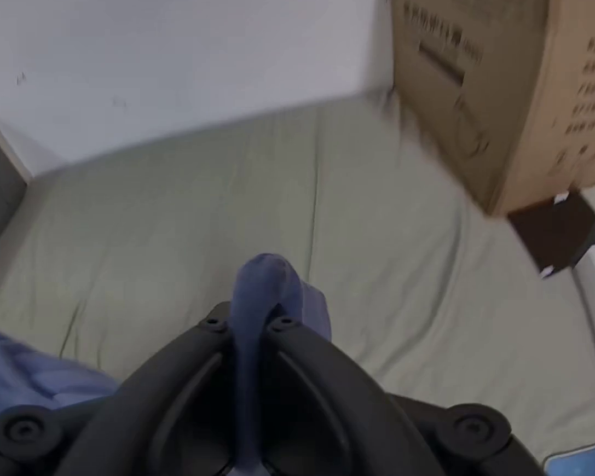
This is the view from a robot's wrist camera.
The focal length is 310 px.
Prompt: What's the distance to point (x=90, y=151) from the camera position? Use m. No need to be exact. Digits only.
Response: 0.96

Prompt: Where along the depth axis is point (x=114, y=336), counting from the camera? Use m. No need to be exact. Digits only.
Response: 0.53

Prompt: Find the distance between point (x=104, y=323) and the camera. Use m. No need to be exact. Digits only.
Response: 0.55

Prompt: What is the depth value of point (x=309, y=52)? Use m. No need to be exact. Digits only.
Response: 0.83

Prompt: depth check: point (x=146, y=144) vs point (x=145, y=268), which is farther
Response: point (x=146, y=144)

Prompt: What distance is there between point (x=104, y=323) and point (x=90, y=151)? Use m. No need to be exact. Digits only.
Response: 0.76

